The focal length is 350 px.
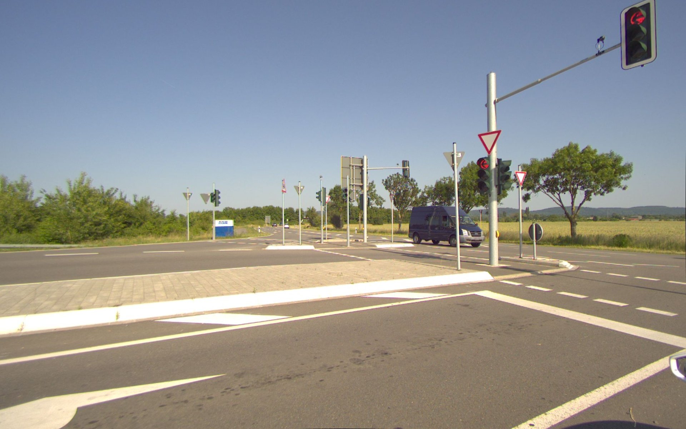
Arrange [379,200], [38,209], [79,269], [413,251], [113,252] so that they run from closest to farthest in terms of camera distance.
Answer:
[79,269], [113,252], [413,251], [38,209], [379,200]

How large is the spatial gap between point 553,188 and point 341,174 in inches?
964

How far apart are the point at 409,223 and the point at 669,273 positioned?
53.9ft

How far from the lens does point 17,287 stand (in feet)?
19.5

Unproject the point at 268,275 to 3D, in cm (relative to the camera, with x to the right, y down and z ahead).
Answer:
(-170, 124, 776)

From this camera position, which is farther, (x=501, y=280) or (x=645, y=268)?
(x=645, y=268)

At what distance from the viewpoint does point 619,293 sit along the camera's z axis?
275 inches

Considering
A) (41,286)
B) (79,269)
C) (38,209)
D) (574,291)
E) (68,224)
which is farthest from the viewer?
(38,209)

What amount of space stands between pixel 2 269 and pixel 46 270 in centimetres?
117

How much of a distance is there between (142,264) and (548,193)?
36022mm

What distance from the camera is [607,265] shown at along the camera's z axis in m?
11.2

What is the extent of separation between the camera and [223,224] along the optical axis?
2934 centimetres

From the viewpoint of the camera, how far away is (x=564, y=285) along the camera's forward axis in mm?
7582

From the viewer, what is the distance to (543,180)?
36.4 m

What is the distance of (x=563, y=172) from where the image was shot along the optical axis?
32001 mm

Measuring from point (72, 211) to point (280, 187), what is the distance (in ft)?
65.4

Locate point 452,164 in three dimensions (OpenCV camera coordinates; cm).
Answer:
(280, -132, 921)

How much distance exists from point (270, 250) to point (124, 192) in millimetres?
35988

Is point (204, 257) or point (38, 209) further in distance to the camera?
point (38, 209)

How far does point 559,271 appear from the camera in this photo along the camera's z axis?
31.9 feet

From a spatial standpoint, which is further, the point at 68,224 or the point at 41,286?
the point at 68,224

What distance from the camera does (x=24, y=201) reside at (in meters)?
27.8

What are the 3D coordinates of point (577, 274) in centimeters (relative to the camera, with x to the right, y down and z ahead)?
(605, 143, 918)
